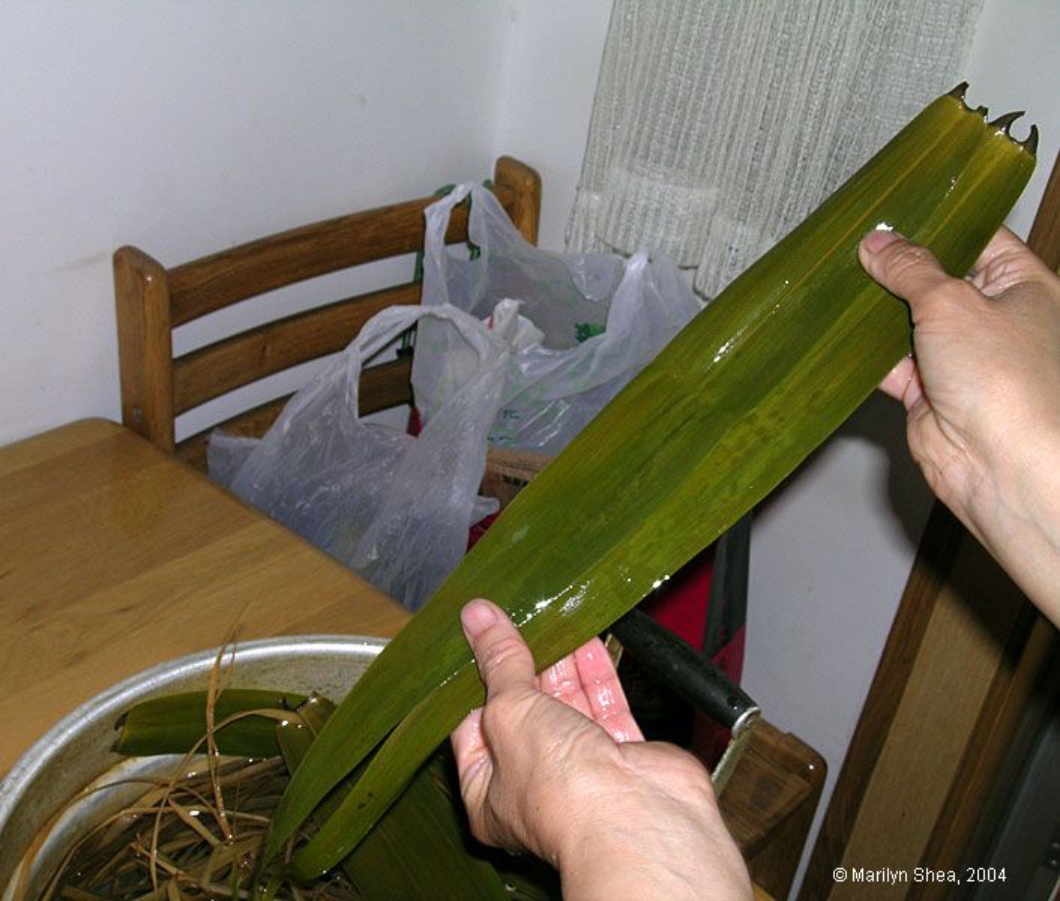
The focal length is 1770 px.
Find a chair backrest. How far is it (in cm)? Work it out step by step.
Location: (280, 337)
Opposite edges: (123, 379), (538, 192)
Span in pixels = √((538 − 123)² + (379 − 192)²) = 455 px
Actual span ≈ 34.6 cm
Distance from the camera = focal length × actual span / span in pixels = 1770 × 34.6 / 455 = 134.6 cm
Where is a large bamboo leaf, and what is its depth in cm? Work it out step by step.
Location: (673, 452)
Opposite edges: (271, 843), (1003, 128)
Span in pixels = √((1003 − 271)² + (843 − 128)²) = 1023 px
Actual span ≈ 50.0 cm
Distance from the camera = focal length × actual span / span in pixels = 1770 × 50.0 / 1023 = 86.5 cm
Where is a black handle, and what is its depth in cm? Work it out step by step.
Location: (683, 668)
Opposite edges: (620, 619), (745, 717)
Span in pixels = √((745 − 620)² + (717 − 619)²) = 159 px
Actual span ≈ 8.0 cm
Distance from the camera = focal length × actual span / span in pixels = 1770 × 8.0 / 159 = 89.1 cm
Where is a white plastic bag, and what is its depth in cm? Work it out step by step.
Location: (380, 463)
Opposite edges: (293, 529), (506, 358)
Span in pixels = √((506 − 293)² + (529 − 358)²) = 273 px
Actual span ≈ 20.4 cm
Distance from the camera = focal length × actual span / span in pixels = 1770 × 20.4 / 273 = 132.3 cm
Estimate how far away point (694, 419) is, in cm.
86.0
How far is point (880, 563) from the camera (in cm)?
148.5
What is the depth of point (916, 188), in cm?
87.7
